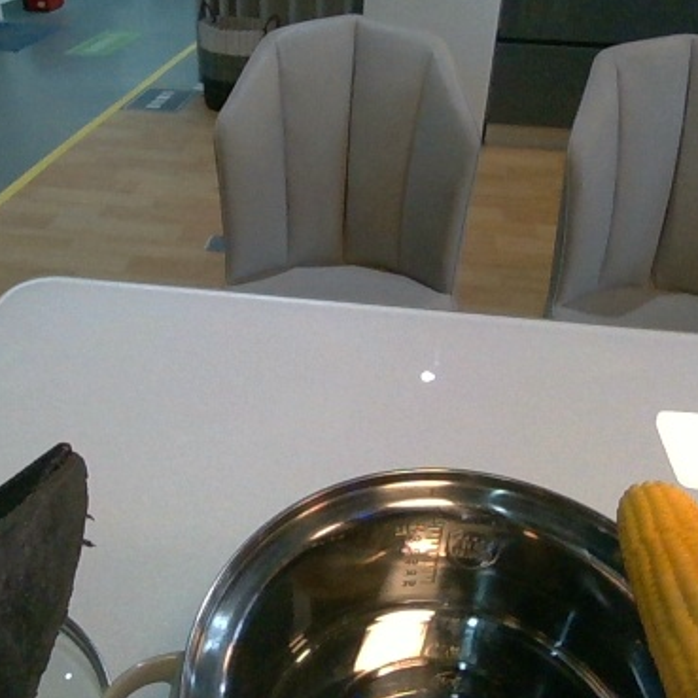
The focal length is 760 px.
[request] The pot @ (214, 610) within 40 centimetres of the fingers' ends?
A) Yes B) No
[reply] A
